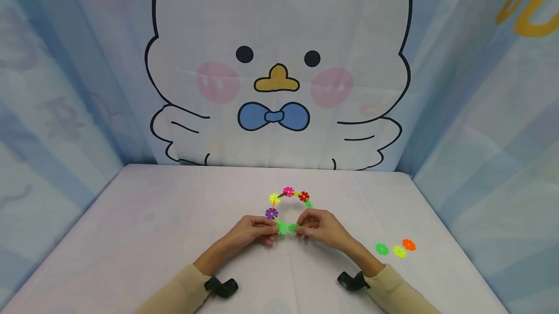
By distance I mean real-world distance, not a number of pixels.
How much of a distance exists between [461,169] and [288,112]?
0.483m

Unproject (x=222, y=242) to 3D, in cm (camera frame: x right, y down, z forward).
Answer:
(-11.9, 20.0, 45.9)

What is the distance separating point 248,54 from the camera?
51.0 centimetres

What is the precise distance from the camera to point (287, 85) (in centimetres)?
58.5

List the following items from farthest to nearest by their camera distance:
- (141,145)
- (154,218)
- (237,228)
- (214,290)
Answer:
(141,145) → (154,218) → (237,228) → (214,290)

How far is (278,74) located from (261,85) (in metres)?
0.055

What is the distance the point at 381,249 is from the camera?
1.762 feet

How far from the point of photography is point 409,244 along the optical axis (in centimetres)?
55.1

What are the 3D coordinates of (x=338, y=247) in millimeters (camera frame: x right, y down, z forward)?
(128, 208, 447)

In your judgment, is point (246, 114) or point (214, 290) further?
point (246, 114)

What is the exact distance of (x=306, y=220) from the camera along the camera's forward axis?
52.7cm

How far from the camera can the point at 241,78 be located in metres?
0.547

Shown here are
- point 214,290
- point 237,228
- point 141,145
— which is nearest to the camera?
point 214,290

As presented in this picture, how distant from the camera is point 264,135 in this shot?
0.682m

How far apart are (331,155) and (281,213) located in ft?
0.944

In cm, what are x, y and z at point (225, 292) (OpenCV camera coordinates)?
(-10.2, 29.2, 41.8)

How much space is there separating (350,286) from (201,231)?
0.367 m

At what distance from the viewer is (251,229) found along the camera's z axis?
1.596ft

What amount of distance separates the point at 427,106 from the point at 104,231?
3.090 feet

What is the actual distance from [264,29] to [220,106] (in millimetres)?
240

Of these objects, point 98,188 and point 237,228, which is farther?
point 98,188

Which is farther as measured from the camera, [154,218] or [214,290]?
[154,218]

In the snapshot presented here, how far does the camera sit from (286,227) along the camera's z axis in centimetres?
52.0
